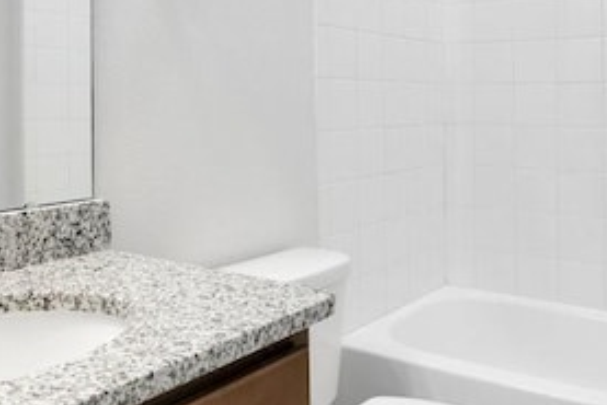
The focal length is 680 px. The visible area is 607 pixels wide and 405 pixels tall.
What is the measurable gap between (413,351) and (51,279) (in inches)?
45.5

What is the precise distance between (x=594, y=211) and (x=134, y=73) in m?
1.63

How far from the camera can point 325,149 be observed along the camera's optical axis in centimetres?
193

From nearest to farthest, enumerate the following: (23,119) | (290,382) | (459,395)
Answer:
1. (290,382)
2. (23,119)
3. (459,395)

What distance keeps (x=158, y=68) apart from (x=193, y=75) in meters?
0.10

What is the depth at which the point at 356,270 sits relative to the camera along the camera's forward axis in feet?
6.92

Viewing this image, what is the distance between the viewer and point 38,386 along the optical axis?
2.11 feet

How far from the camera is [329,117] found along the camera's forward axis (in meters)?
1.94

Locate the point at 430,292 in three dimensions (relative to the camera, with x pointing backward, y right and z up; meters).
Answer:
(-2.48, 0.47, -0.33)

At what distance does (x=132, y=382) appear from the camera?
2.17 feet

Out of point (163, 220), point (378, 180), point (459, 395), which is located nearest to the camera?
point (163, 220)

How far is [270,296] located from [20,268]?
48 centimetres

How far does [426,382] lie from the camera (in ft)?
6.11

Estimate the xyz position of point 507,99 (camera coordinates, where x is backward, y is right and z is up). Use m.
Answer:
(-2.41, 0.74, 0.37)

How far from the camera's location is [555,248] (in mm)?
2354

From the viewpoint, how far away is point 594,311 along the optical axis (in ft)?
7.46

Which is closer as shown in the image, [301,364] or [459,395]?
[301,364]

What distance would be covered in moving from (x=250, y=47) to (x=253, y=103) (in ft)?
0.45

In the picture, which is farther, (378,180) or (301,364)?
(378,180)

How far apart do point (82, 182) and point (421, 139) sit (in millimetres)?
1365

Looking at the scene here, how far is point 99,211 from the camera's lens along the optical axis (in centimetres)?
130

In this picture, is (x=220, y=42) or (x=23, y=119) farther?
(x=220, y=42)

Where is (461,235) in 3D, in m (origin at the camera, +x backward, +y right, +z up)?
(-2.54, 0.60, -0.12)
